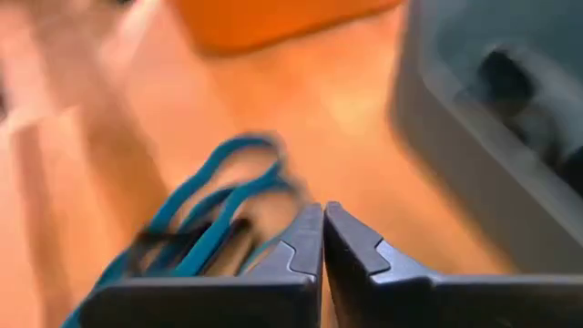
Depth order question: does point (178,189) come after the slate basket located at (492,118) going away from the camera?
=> No
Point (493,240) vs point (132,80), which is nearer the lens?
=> Looks like point (493,240).
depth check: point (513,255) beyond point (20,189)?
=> No
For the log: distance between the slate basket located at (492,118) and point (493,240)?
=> Estimated: 9.4 cm.
